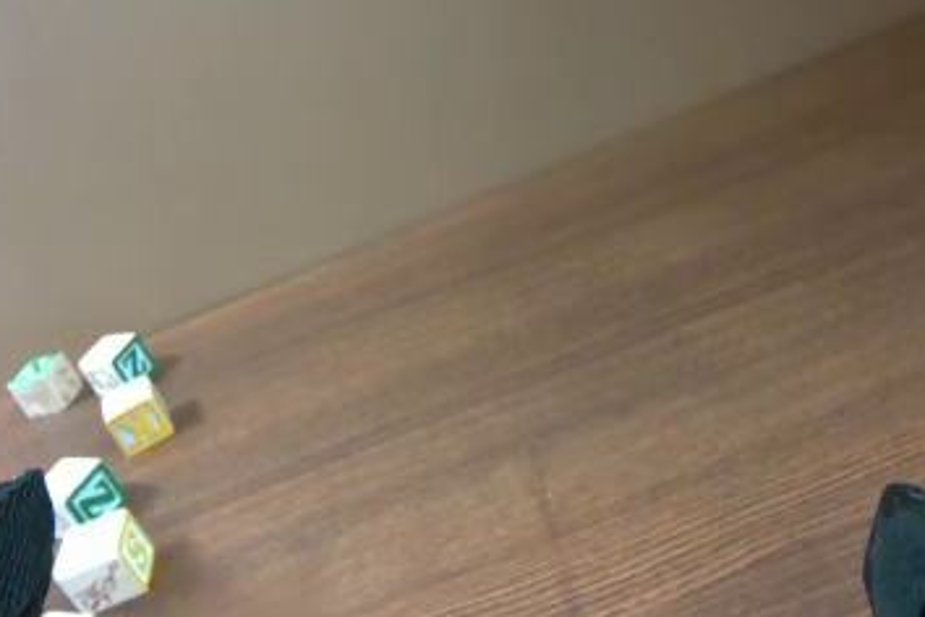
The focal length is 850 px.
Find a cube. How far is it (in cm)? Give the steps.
Pixel: (105, 558)
Endpoints: (88, 523), (120, 603)
Size in pixels = √((120 - 88)² + (603 - 523)²) = 86 px
Actual size ≈ 3.8 cm
Depth = focal length × actual size / size in pixels = 850 × 3.8 / 86 = 37.6 cm
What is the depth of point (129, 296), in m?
0.62
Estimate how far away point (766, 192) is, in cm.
49.5
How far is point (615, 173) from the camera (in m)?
0.59
